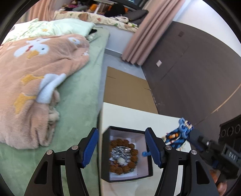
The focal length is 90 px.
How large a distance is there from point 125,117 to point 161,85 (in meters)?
1.009

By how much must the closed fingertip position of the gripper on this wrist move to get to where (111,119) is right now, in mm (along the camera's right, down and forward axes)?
(-28, 6, 134)

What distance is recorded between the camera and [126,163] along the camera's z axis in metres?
0.182

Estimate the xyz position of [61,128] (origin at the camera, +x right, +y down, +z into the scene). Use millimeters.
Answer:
(-146, 57, 186)

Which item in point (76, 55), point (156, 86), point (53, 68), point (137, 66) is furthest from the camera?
point (137, 66)

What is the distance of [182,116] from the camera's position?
75.6 centimetres

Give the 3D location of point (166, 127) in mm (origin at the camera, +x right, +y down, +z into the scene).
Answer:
(188, 93, 348)

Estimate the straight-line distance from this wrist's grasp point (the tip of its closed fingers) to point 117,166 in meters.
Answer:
0.107

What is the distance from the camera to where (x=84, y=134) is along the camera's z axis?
20.8cm

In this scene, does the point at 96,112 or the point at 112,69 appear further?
the point at 112,69

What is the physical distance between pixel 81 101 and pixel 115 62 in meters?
1.336

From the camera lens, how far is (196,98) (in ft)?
2.060

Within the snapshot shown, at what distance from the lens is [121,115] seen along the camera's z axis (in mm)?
285

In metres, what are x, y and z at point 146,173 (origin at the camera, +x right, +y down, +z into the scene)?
(0.060, 0.159, 0.166)

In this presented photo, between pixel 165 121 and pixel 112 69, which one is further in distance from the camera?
pixel 112 69

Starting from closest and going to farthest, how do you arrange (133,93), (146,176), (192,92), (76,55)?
(146,176) < (76,55) < (192,92) < (133,93)

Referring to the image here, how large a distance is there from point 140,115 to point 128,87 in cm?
85.3

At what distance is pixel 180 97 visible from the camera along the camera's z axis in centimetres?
80.8

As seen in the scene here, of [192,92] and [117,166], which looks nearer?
[117,166]

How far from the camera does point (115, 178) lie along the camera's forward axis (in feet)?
0.519

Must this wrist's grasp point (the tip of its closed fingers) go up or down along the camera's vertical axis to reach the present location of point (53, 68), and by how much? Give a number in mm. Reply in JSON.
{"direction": "up", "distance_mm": 141}

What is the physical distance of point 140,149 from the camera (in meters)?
0.221

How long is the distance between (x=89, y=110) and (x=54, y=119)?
0.345ft

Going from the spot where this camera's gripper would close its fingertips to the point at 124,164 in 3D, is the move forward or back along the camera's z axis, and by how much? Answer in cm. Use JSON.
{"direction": "forward", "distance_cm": 4.9}

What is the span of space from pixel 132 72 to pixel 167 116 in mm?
1182

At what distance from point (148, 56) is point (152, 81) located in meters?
0.583

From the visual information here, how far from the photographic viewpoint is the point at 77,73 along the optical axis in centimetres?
31.5
